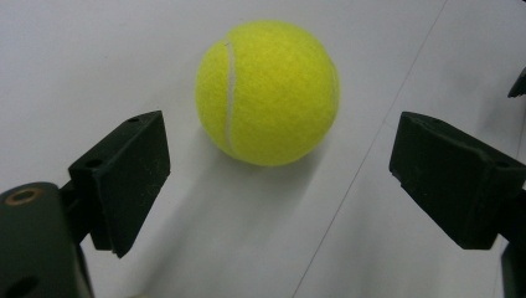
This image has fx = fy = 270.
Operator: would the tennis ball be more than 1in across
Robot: Yes
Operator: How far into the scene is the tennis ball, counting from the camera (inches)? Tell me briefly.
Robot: The tennis ball is at a depth of 3.9in.
